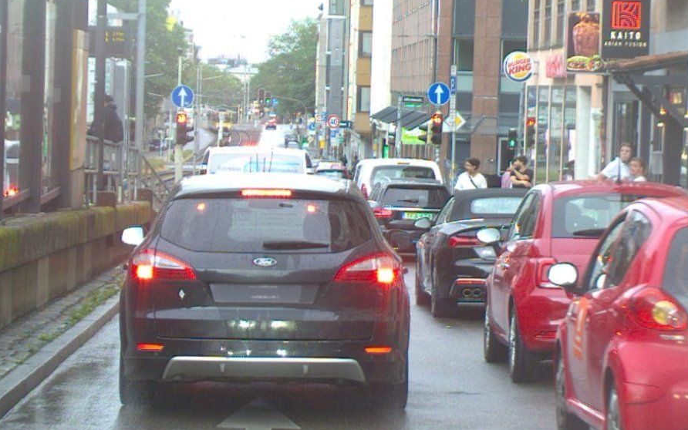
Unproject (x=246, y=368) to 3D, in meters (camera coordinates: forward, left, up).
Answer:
(15.31, 0.56, -0.89)

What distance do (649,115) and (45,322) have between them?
19.4 meters

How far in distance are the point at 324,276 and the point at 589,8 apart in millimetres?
35195

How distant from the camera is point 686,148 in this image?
121 feet

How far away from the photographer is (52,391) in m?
17.6

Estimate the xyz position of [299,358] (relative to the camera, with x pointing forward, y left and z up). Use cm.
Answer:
(1534, 26, -83)

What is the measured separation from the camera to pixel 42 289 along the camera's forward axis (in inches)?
918

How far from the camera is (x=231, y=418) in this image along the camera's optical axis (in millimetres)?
15117

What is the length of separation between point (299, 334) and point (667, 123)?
2430cm

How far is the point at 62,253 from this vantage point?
944 inches

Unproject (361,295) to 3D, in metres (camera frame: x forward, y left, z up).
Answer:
(15.41, -0.10, -0.47)

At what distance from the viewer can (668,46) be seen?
124ft

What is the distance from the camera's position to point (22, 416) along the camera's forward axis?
15.9m

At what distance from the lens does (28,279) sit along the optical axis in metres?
21.8

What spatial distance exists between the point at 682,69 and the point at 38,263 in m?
14.9

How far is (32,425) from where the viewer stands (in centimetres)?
1597
